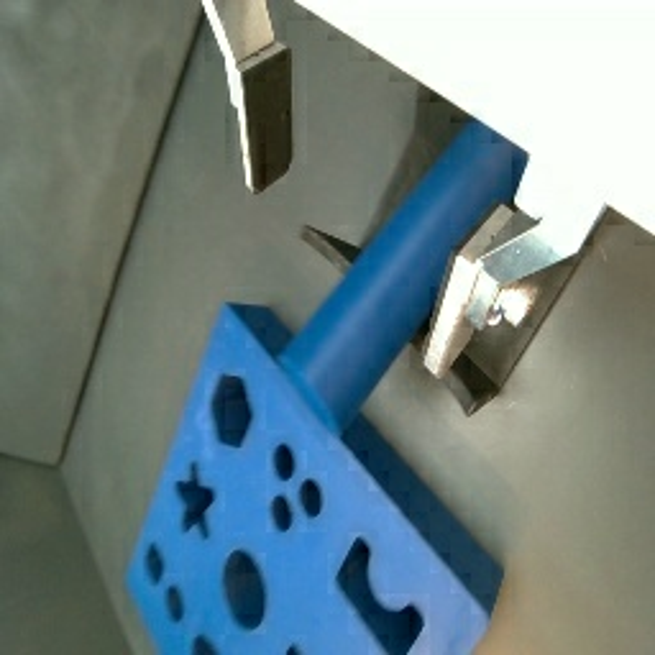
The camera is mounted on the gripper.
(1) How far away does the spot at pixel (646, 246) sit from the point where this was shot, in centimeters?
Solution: ~20.9 centimeters
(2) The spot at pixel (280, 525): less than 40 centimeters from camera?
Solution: Yes
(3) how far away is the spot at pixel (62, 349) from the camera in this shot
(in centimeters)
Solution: ~47.7 centimeters
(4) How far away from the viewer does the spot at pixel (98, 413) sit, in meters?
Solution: ~0.486 meters
